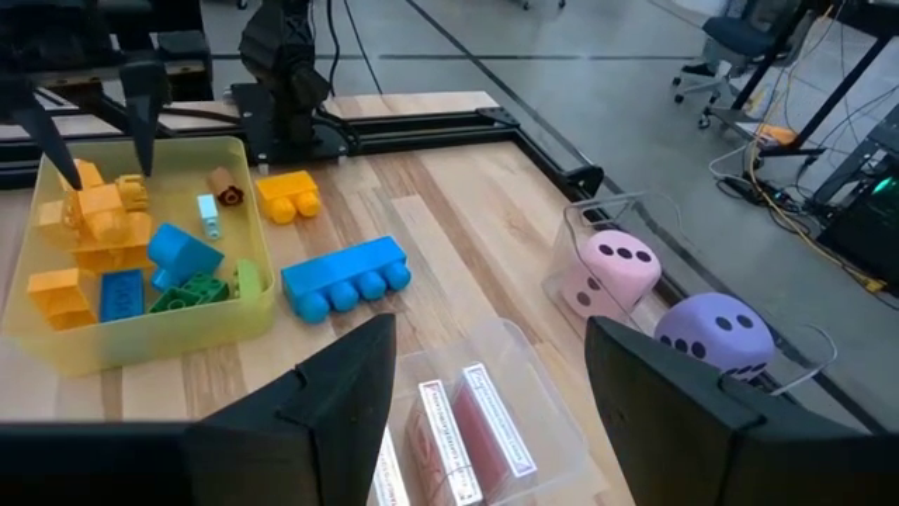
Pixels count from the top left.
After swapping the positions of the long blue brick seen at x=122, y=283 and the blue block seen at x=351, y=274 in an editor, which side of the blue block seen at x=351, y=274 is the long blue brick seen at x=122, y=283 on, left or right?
Right
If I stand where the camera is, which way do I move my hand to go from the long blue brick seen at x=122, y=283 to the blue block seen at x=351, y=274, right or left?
Right
